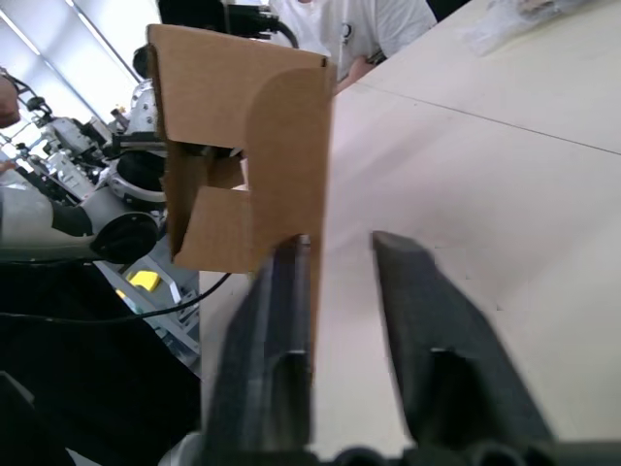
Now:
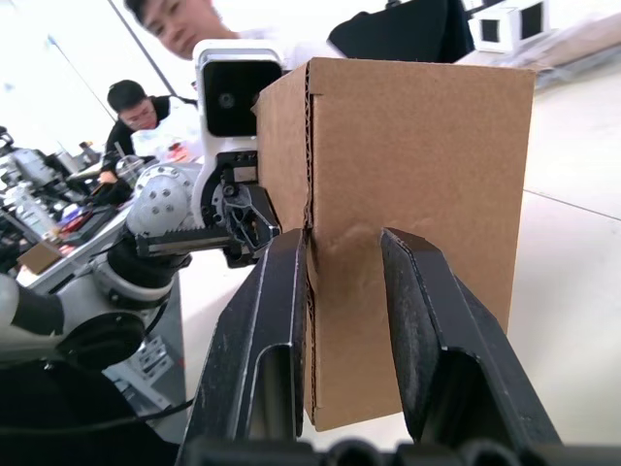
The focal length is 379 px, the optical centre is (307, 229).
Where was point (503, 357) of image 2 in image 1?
on the gripper
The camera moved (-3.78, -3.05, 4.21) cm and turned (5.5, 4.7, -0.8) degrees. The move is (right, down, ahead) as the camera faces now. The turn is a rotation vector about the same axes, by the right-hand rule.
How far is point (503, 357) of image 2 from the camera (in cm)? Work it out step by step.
In image 1: it moves with the camera, so can't triangulate
Depth ≈ 6.0 cm
